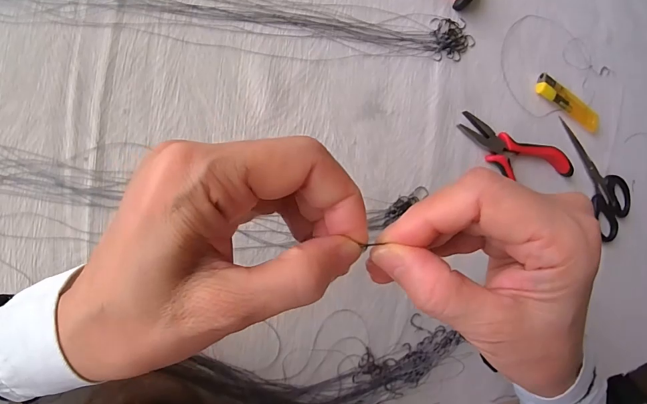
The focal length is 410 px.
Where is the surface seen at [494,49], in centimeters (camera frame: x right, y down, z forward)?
(14.1, -12.3, 30.0)

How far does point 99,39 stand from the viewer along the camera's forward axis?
0.750ft

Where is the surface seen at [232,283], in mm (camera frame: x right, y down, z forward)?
(-26, 24, 117)

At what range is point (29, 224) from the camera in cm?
22.6

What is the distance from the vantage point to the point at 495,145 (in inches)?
11.66

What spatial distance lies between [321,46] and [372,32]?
0.039 m

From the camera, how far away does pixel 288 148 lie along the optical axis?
125 millimetres

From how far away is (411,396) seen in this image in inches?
11.91

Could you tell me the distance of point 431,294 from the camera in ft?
0.436

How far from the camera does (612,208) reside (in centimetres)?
34.2

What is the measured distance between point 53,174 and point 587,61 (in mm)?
463

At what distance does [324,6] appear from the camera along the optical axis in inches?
10.39

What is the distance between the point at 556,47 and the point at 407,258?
1.007 feet

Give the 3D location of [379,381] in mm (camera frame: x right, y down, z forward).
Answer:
(44, 138, 293)

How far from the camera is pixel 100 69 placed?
230 mm
